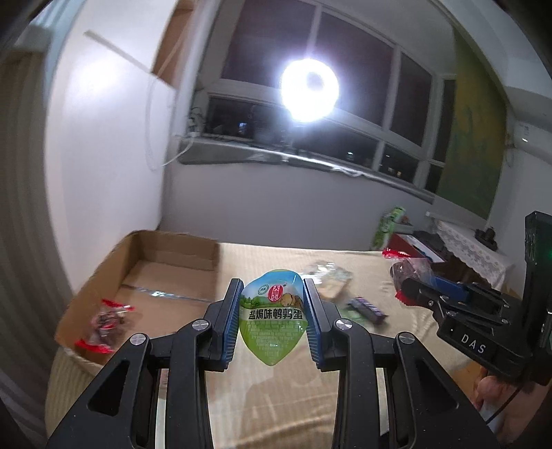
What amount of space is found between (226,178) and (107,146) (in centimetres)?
54.4

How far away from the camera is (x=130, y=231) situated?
462 mm

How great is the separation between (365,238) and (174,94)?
1143 mm

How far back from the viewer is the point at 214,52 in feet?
3.529

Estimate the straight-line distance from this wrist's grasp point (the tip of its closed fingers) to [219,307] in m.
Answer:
0.041

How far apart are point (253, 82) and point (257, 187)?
0.986 meters

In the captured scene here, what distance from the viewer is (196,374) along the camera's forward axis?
5.4 cm

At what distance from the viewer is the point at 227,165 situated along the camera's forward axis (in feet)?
2.579

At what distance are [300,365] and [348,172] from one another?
861 millimetres

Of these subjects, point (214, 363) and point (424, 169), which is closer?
point (214, 363)

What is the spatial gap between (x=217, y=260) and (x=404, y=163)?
219.0cm

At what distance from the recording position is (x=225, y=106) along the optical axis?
1317 millimetres

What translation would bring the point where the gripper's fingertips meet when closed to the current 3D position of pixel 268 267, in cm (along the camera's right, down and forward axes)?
(-0.6, 4.0, 28.4)

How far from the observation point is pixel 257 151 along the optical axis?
0.786 m

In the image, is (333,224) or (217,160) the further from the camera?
(333,224)

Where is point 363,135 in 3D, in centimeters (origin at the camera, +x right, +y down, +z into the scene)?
(79.6, -82.2, 160.7)

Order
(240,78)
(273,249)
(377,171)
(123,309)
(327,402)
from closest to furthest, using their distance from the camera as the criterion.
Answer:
(327,402) → (123,309) → (273,249) → (240,78) → (377,171)

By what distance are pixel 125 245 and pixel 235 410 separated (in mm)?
289

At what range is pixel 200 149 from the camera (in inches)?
28.96

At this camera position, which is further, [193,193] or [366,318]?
[193,193]

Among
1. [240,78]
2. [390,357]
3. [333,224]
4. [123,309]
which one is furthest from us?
[240,78]

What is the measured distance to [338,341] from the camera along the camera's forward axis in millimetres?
78

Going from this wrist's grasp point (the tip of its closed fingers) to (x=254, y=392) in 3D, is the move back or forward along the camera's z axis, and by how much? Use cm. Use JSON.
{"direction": "forward", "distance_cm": 5.0}

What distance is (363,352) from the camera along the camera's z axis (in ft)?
0.209

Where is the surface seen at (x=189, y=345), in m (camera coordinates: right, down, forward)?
(-0.031, 0.043, 0.066)

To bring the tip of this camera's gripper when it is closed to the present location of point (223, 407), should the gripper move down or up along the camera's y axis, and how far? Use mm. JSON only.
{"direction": "down", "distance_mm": 146}

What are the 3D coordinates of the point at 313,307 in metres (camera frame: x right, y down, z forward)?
(0.020, 0.038, 0.098)
